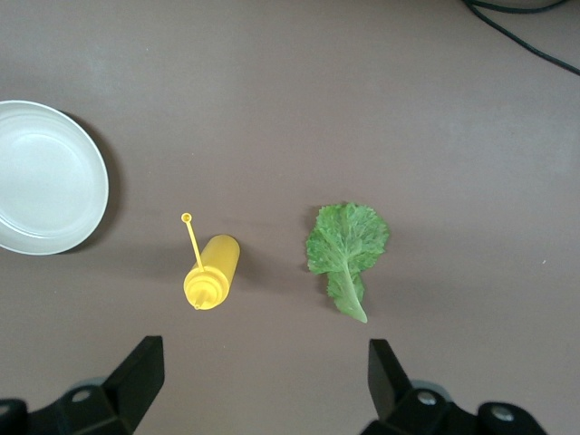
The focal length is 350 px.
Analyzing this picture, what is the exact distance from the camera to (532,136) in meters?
0.496

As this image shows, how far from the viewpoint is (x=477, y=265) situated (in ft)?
1.748

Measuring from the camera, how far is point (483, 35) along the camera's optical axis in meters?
0.466

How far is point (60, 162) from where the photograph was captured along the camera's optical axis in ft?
1.522

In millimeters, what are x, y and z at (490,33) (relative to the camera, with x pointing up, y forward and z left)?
(249, 465, -266)

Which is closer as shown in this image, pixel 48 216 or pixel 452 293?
pixel 48 216

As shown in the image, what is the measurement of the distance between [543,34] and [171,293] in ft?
2.066

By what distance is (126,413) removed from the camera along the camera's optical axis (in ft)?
0.382

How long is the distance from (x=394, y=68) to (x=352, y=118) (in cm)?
8.6

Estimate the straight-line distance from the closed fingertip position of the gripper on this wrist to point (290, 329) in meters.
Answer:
0.391

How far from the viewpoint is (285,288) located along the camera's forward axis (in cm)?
52.5

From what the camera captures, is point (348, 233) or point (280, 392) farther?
point (280, 392)

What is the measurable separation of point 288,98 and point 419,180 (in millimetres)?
217

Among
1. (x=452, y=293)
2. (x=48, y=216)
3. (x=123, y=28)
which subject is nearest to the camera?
(x=123, y=28)

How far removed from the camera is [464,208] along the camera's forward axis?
0.513 metres

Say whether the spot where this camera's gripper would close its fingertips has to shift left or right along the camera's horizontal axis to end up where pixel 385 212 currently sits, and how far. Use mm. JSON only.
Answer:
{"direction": "right", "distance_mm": 146}

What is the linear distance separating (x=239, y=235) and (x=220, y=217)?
0.120 ft

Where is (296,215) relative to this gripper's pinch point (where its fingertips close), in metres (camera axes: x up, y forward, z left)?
(0.065, 0.339, -0.017)

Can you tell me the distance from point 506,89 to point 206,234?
46.6 centimetres

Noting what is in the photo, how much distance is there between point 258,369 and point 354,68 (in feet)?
1.528

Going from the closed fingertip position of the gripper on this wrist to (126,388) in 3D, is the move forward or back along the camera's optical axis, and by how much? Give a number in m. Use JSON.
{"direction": "back", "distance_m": 0.048}

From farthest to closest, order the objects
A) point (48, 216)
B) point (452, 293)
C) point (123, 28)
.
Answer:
1. point (452, 293)
2. point (48, 216)
3. point (123, 28)

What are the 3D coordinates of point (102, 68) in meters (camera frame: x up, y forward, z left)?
(0.195, 0.449, 0.245)

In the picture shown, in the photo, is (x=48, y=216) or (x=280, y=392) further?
(x=280, y=392)

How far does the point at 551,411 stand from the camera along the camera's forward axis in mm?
595

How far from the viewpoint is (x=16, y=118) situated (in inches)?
17.57

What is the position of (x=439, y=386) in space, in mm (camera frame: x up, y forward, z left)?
(-276, 574, -243)
